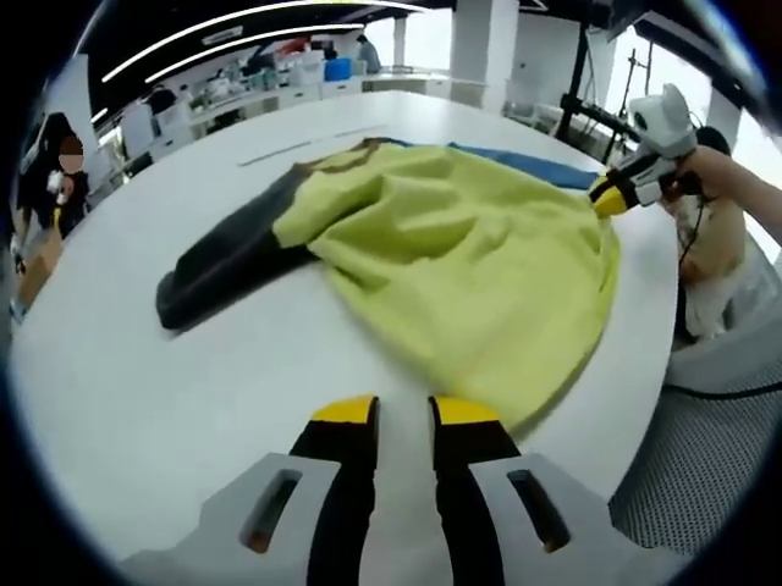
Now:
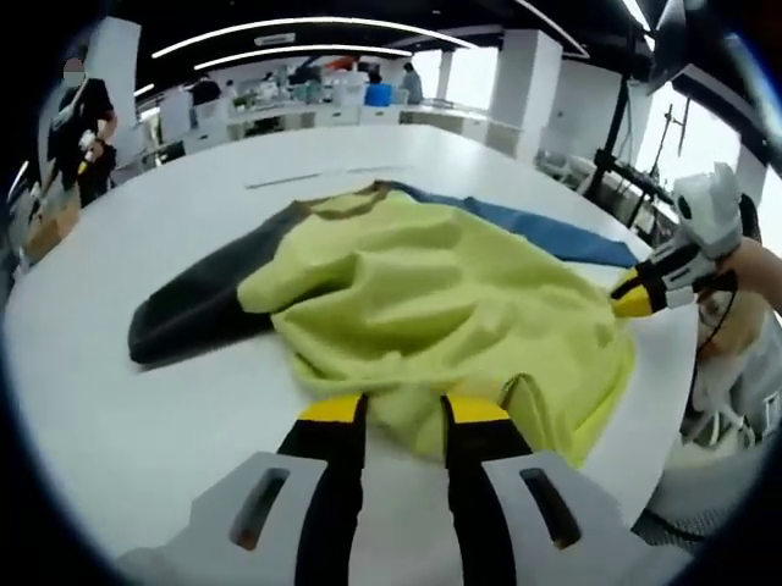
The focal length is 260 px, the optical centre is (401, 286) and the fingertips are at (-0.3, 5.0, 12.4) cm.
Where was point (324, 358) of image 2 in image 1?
[365, 266]
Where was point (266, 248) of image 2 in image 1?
[280, 202]
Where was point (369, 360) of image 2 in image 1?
[403, 263]
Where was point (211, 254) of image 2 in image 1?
[228, 216]
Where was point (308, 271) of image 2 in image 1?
[341, 195]
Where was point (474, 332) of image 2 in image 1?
[481, 236]
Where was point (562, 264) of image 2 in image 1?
[543, 183]
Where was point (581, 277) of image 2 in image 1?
[561, 192]
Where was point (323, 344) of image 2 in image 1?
[363, 254]
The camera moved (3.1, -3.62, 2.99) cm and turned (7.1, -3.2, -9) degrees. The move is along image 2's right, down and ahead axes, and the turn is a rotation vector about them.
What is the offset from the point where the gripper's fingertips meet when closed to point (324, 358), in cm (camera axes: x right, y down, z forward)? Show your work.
In image 1: (365, 266)
Lens distortion: small
Without the rotation = (365, 266) rotated by (-7.1, 3.2, 9) degrees = (381, 294)
Disparity in y = 294 - 358 = -64 px
Pixels from centre = 294 - 286 = 8 px
Depth = (focal length * move down - pixels from centre * move ahead) / disparity = (260 * (-3.62) - 8 * 2.99) / (-64) = (-941.2 - 23.92) / (-64) = -965.12 / (-64) = 15.1 cm
Right of the camera: about -4.7 cm
Down from the camera: about 4.4 cm
Offset = (right, down, depth) - fingertips = (-4.7, 4.4, 15.1) - (-0.3, 5.0, 12.4) = (-4.4, -0.6, 2.7) cm
Between the fingers? no
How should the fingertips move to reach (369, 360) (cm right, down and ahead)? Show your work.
In image 1: (403, 263)
Lens distortion: small
Without the rotation = (403, 263) rotated by (-7.1, 3.2, 9) degrees = (419, 297)
Disparity in y = 297 - 360 = -63 px
Pixels from centre = 297 - 286 = 11 px
Depth = (focal length * move down - pixels from centre * move ahead) / disparity = (260 * (-3.62) - 11 * 2.99) / (-63) = (-941.2 - 32.89) / (-63) = -974.09 / (-63) = 15.5 cm
Right of the camera: about -2.0 cm
Down from the camera: about 4.6 cm
Offset = (right, down, depth) - fingertips = (-2.0, 4.6, 15.5) - (-0.3, 5.0, 12.4) = (-1.7, -0.4, 3.1) cm
Between the fingers? no
